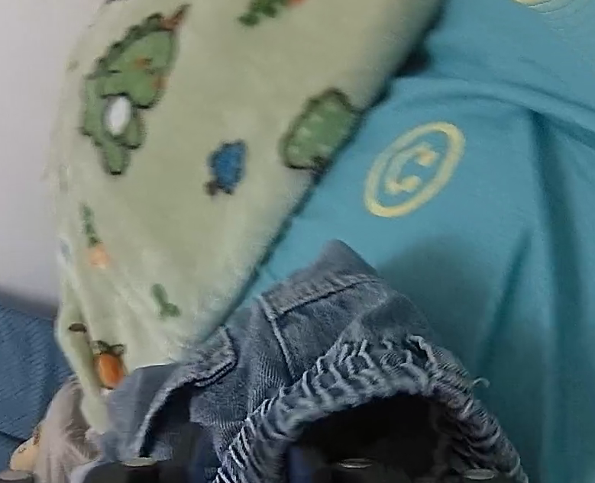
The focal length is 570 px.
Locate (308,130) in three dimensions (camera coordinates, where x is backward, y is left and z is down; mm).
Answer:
(-409, -9, -81)

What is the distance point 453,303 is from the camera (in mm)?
240

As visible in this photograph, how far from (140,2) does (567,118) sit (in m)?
0.514

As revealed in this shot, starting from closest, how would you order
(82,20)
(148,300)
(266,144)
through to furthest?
(266,144)
(148,300)
(82,20)

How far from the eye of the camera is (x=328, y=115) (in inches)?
15.64

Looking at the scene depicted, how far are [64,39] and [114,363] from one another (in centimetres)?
68.6

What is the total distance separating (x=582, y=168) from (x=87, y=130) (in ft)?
1.778

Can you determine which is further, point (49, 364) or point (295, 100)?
point (49, 364)

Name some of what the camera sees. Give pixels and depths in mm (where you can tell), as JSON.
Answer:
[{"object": "light green fleece blanket", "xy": [227, 91], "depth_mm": 468}, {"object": "denim", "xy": [318, 321]}]

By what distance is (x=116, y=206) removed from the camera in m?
0.567

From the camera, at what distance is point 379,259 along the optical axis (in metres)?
0.312

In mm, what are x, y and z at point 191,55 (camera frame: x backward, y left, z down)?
(-501, 94, -174)

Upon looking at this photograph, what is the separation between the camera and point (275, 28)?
1.423 ft

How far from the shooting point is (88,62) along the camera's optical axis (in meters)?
0.652

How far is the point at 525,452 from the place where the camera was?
0.167 m

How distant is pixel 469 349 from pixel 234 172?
293 millimetres

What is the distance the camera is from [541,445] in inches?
6.34

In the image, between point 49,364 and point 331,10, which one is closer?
point 331,10
